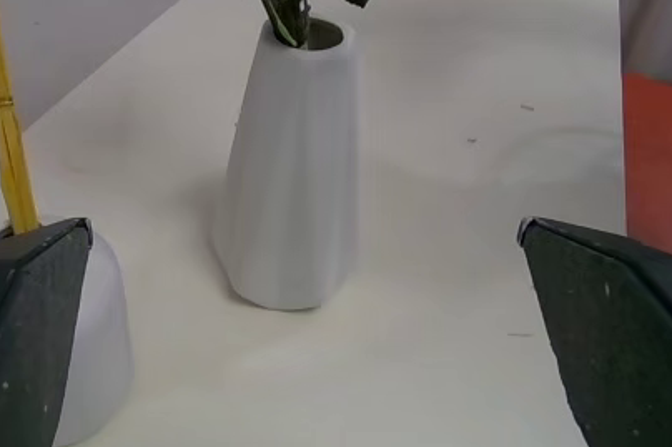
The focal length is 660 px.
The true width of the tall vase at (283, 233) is 5.9cm.
